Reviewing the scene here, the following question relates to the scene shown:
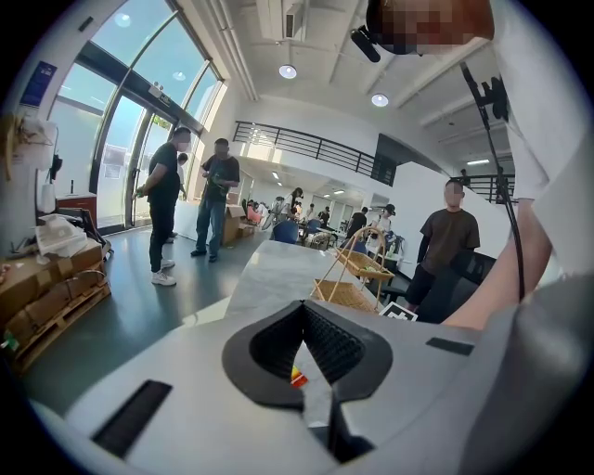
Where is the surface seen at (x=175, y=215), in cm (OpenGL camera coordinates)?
(-248.9, 39.5, -229.5)

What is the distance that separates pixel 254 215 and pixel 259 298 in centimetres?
617.9

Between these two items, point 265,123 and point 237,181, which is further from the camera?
point 265,123

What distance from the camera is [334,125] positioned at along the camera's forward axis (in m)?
4.212

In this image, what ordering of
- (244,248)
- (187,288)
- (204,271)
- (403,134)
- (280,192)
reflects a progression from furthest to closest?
(280,192) > (403,134) > (244,248) > (204,271) > (187,288)

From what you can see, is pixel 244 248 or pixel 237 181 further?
pixel 244 248

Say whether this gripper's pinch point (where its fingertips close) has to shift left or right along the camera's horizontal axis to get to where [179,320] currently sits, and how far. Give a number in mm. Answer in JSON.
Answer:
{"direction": "left", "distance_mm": 1024}

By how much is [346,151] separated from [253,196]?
544.0cm

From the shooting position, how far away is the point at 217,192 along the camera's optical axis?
67.54 inches

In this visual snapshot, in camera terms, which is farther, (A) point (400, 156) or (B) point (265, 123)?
(A) point (400, 156)

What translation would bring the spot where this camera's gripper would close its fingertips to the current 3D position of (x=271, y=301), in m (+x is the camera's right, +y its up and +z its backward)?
(-0.105, -0.180, -0.354)

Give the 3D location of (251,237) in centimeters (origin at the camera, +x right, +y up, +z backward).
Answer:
(-128.8, -7.6, -373.9)

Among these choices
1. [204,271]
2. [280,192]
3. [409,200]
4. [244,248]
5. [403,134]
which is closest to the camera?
[204,271]

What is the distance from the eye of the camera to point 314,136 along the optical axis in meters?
4.272

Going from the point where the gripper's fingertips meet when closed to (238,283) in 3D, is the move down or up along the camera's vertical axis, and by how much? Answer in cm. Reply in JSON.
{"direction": "down", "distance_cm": 13.6}

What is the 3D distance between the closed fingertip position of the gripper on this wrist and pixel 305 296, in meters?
0.481

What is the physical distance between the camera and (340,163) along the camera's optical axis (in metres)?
4.616

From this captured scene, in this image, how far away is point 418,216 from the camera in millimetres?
3269

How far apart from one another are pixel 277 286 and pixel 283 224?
1.784 m

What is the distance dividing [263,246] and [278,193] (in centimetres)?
730.5

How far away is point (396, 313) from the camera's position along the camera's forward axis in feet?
0.716

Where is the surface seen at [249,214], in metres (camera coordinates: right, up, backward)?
(-2.307, 0.951, -6.271)

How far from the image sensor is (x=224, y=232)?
2609 millimetres

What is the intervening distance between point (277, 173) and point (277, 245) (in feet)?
18.376

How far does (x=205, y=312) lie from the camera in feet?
3.561

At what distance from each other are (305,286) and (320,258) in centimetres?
49.5

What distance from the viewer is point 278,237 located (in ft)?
7.548
